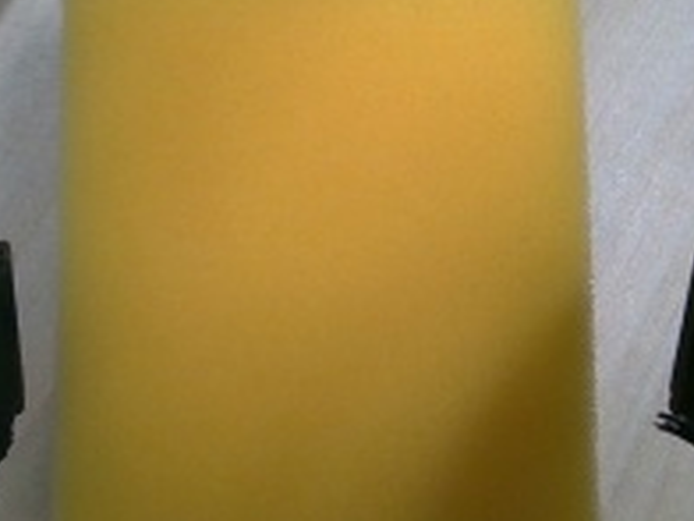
Locate the yellow sponge with one point. Answer "n/a" if you can't see it.
Answer:
327,295
If I'm looking through this camera, how far away is the spot at pixel 185,501, in cm?
Answer:
9.6 cm.
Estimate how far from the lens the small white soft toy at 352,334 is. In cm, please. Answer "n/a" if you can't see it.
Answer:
n/a
